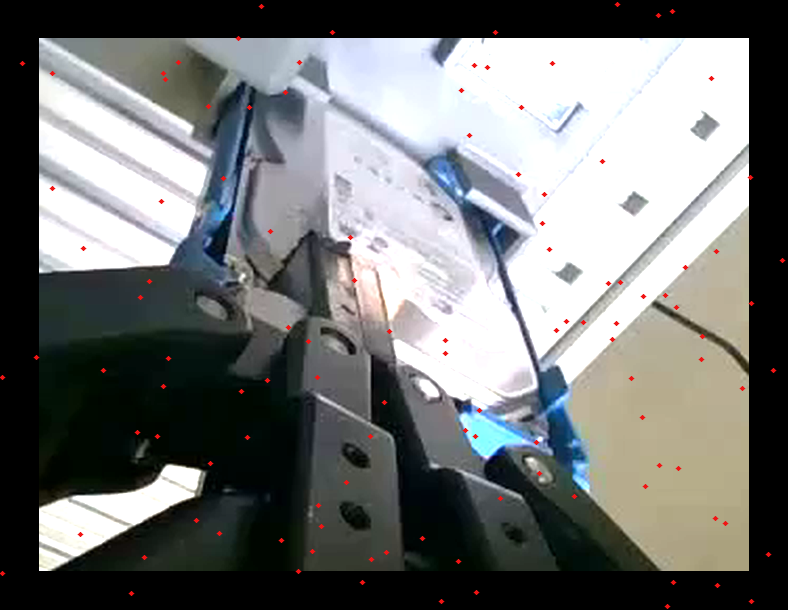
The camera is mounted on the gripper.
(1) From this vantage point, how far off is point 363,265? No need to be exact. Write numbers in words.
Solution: Sixteen centimetres.
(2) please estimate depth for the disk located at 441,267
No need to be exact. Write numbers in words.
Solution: Twenty-five centimetres.
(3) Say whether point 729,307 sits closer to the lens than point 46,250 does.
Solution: Nope.
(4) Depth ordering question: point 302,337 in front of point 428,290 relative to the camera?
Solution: Yep.
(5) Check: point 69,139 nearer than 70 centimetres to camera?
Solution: Yep.
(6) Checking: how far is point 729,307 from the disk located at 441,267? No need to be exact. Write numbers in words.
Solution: One hundred twenty-eight centimetres.
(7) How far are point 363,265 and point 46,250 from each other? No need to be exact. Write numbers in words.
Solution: Twenty-two centimetres.
